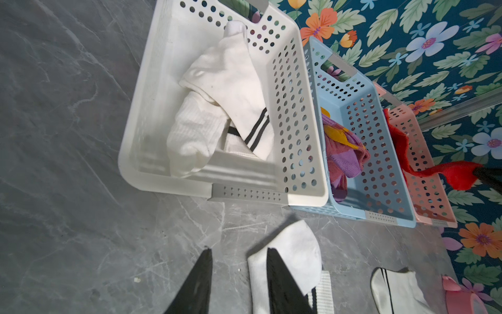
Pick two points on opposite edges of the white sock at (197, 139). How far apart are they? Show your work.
Real size ≈ 5.4 cm
Edges: (171, 128), (215, 148)
Size in the image = sqrt((215 - 171)^2 + (148 - 128)^2) = 48 px
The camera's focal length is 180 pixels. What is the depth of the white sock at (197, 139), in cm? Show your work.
Distance from the camera = focal length * real size / size in the image = 180 * 5.4 / 48 = 20.3 cm
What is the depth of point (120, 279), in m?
0.158
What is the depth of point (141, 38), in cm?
24.6
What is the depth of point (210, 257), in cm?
8.2
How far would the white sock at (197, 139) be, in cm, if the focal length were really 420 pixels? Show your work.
Distance from the camera = focal length * real size / size in the image = 420 * 5.4 / 48 = 47.2 cm
